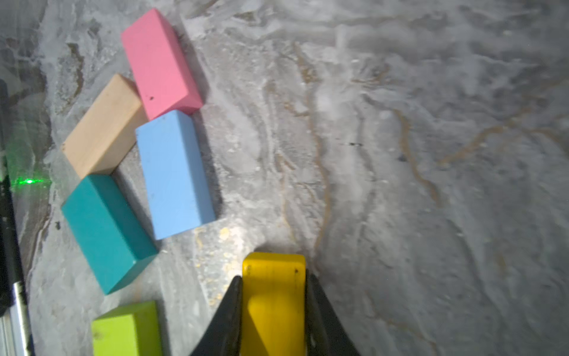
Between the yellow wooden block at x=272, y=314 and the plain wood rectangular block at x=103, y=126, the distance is 13.1 cm.
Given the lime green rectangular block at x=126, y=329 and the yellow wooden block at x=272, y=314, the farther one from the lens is the lime green rectangular block.
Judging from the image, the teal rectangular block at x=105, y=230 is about 6.1 cm long.
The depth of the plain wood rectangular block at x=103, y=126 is 11.6 cm.
